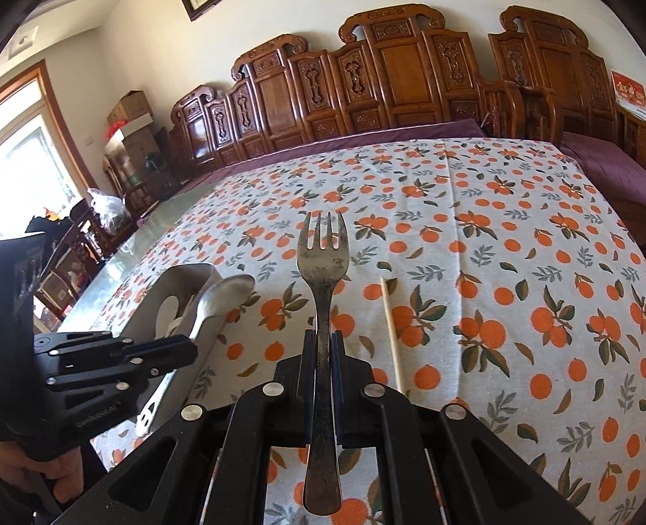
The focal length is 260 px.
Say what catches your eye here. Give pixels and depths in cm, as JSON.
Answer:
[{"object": "metal fork", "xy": [323, 260], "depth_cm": 13.4}]

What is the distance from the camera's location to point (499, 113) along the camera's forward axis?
0.603 metres

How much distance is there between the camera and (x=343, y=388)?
8.0 cm

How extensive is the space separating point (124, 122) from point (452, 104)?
2.290 metres

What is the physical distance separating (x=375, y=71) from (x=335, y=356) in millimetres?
1313

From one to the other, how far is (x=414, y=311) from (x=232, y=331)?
0.196 metres

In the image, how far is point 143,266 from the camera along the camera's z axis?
20.76 inches

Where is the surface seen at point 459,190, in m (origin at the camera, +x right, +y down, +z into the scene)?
(0.204, -0.110, 0.345)

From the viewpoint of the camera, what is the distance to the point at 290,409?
0.072 metres

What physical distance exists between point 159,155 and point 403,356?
6.832 ft

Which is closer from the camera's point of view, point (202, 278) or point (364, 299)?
point (364, 299)

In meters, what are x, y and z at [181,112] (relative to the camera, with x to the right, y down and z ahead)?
(-1.048, -1.139, 1.507)

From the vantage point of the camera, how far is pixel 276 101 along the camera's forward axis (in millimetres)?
1249

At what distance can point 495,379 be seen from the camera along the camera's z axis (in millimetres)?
149

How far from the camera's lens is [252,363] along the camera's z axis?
0.234 metres

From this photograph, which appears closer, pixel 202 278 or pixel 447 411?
pixel 447 411

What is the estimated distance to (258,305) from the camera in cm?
29.5
